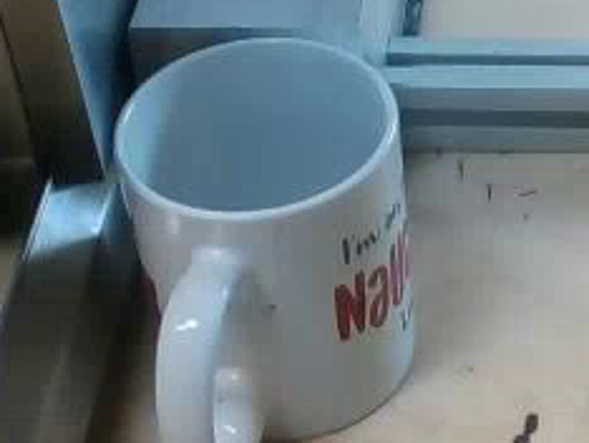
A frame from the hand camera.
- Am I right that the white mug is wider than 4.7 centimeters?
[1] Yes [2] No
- [1] Yes
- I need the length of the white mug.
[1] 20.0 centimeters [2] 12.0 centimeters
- [2] 12.0 centimeters
